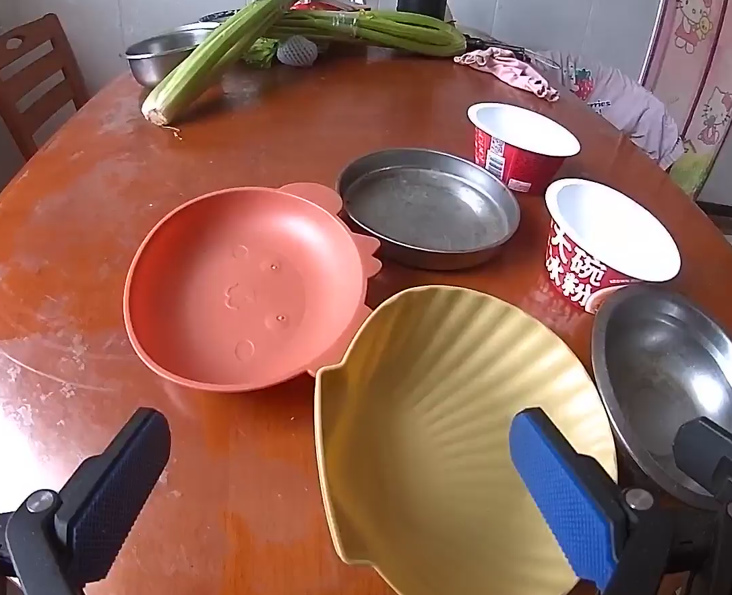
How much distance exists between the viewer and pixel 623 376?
0.212 meters

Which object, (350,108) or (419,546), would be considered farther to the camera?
(350,108)

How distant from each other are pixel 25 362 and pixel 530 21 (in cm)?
153.6

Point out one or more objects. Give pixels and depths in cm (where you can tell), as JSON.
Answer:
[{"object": "pink cloth", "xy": [508, 68], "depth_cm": 59.5}, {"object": "orange plate", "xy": [238, 286], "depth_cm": 23.8}, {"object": "flat steel pan", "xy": [427, 207], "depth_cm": 31.5}, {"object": "steel basin", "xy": [157, 52]}, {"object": "yellow shell-shaped plate", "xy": [441, 428], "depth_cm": 18.0}, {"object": "round wooden table", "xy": [76, 238], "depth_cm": 26.5}]

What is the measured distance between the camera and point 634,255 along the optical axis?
0.874 ft

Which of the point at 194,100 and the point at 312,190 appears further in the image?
the point at 194,100

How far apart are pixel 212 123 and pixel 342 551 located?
17.00 inches

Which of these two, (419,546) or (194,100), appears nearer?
(419,546)

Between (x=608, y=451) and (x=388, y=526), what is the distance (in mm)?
105

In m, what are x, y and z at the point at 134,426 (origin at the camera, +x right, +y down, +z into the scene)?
(-0.059, 0.034, 0.091)

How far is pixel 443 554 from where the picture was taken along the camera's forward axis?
5.53 inches

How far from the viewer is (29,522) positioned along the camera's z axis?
0.168ft

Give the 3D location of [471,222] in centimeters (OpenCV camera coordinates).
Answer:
(8.2, -5.8, 30.9)

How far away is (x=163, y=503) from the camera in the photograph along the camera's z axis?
15.2 cm

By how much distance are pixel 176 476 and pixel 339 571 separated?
8.4 centimetres

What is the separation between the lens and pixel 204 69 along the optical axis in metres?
0.394

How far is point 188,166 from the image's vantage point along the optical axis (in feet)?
1.111

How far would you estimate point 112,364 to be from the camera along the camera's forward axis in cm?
19.6
